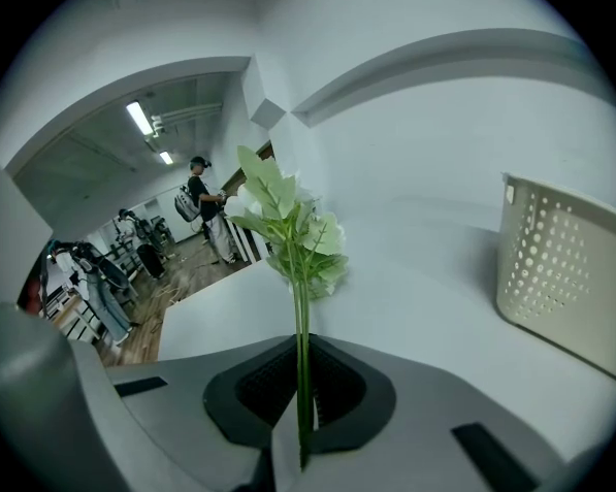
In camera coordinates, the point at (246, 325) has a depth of 18.8cm.
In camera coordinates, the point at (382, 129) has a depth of 74.8cm.
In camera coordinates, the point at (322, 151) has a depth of 117.8cm.
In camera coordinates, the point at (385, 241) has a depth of 31.9cm.
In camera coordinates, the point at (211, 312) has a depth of 22.5cm.
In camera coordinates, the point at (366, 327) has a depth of 15.3cm.
